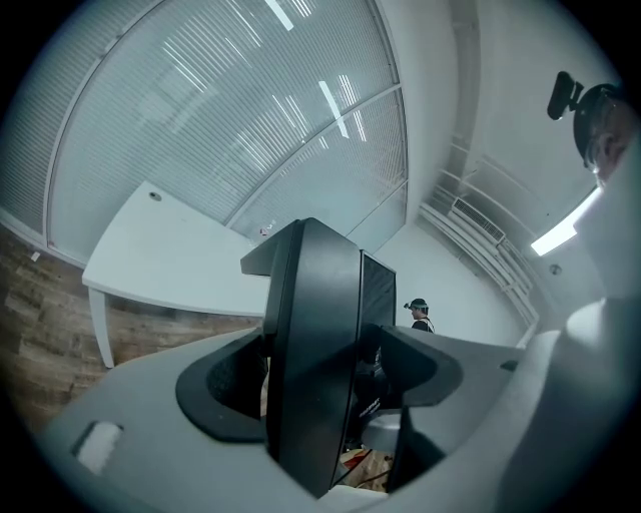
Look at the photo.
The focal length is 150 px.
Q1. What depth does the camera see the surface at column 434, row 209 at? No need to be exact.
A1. 215 centimeters

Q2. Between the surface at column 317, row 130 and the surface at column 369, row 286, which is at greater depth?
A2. The surface at column 317, row 130

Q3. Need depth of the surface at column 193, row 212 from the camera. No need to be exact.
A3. 64 centimeters

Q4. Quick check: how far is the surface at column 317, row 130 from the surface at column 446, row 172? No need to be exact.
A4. 217 centimeters

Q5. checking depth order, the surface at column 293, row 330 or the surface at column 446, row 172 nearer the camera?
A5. The surface at column 293, row 330

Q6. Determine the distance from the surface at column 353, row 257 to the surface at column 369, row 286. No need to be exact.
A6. 3 centimeters

